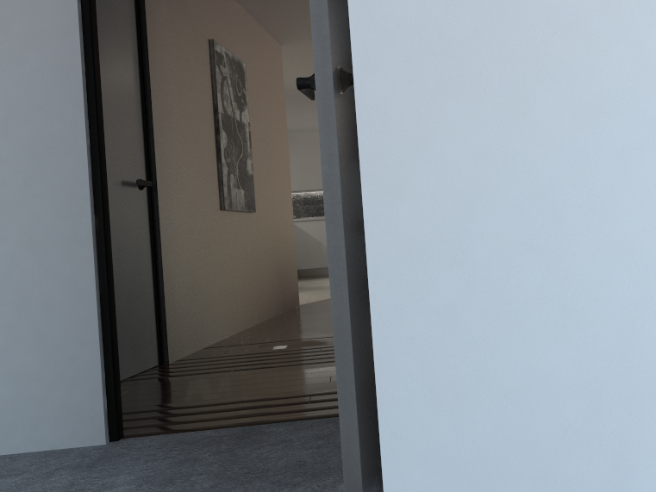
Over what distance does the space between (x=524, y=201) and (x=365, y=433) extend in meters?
0.91

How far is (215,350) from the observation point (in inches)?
183

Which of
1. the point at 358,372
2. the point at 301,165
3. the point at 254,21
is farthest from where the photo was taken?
the point at 301,165

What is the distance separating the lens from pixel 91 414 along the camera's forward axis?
8.44 ft

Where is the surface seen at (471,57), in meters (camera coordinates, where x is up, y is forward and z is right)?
(0.26, 1.03, 0.20)

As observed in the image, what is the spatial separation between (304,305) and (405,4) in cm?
635

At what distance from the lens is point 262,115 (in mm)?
6502

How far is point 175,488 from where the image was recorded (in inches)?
79.3

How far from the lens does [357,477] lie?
167 cm

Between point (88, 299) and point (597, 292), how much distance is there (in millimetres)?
1928

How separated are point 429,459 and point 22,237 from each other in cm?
190

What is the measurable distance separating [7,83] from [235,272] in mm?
3043

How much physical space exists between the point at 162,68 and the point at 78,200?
2.05m

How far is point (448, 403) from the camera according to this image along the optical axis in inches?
41.2

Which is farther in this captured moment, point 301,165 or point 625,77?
point 301,165

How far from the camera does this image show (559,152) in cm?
101

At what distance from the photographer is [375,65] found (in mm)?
1054

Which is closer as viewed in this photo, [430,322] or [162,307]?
[430,322]

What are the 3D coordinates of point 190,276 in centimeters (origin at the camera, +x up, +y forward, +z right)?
(-18, 466, -80)

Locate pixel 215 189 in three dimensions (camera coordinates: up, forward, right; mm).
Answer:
(377, 5201, -736)

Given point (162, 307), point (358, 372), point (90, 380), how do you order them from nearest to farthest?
1. point (358, 372)
2. point (90, 380)
3. point (162, 307)

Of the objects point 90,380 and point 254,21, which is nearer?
point 90,380

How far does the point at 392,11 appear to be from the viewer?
1049mm
